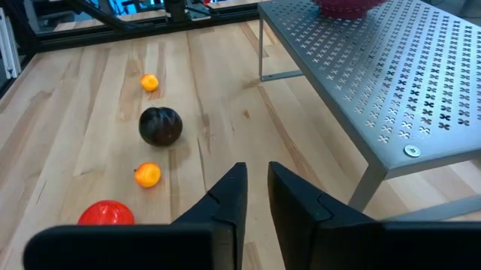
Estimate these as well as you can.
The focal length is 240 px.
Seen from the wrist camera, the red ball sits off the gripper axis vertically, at 11 cm down.
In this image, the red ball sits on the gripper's left.
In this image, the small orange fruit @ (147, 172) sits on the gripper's left.
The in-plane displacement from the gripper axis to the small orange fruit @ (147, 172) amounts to 12 cm left and 10 cm down.
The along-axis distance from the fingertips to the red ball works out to 11 cm.
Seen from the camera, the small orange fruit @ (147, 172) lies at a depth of 30 cm.
